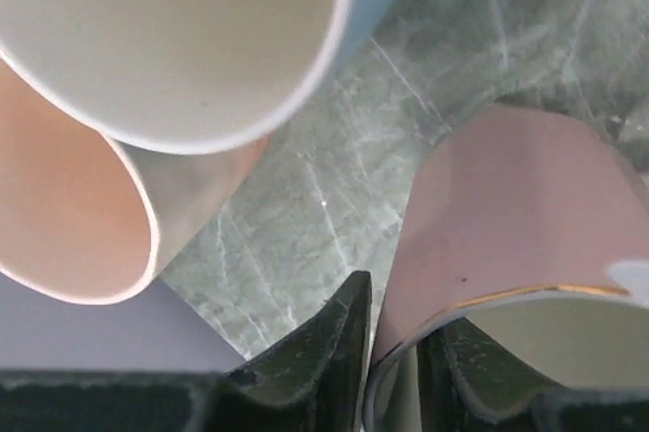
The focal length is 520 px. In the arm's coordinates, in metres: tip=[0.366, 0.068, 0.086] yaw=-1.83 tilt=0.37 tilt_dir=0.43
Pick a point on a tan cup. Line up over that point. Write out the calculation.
Tan cup: pixel (87, 213)
Spot straight below the gripper: (401, 282)
Gap right in the image ≈ -0.124 m
Gap up in the image ≈ -0.004 m
Image right, in the arm's axes = (cos(yaw), sin(yaw)) = (cos(-1.83), sin(-1.83)) = (-0.256, -0.967)
Image up, in the arm's axes = (-sin(yaw), cos(yaw)) = (0.967, -0.256)
Move = gap right × image right + gap up × image up = -0.124 × (-0.256, -0.967) + (-0.004) × (0.967, -0.256) = (0.028, 0.121) m
Target = tip + move = (0.366, 0.068) + (0.028, 0.121) = (0.394, 0.189) m
Length of the move = √(0.028² + 0.121²) = 0.124 m
Already lined up (within 0.02 m)? 0.124 ≥ 0.02, so no
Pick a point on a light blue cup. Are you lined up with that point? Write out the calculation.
Light blue cup: pixel (166, 20)
Spot straight below the gripper: (401, 282)
Gap right in the image ≈ -0.060 m
Gap up in the image ≈ 0.070 m
Image right, in the arm's axes = (cos(yaw), sin(yaw)) = (cos(-1.83), sin(-1.83)) = (-0.256, -0.967)
Image up, in the arm's axes = (-sin(yaw), cos(yaw)) = (0.967, -0.256)
Move = gap right × image right + gap up × image up = -0.060 × (-0.256, -0.967) + 0.070 × (0.967, -0.256) = (0.083, 0.040) m
Target = tip + move = (0.366, 0.068) + (0.083, 0.040) = (0.449, 0.108) m
Length of the move = √(0.083² + 0.040²) = 0.092 m
Lined up (within 0.02 m)? 0.092 ≥ 0.02, so no
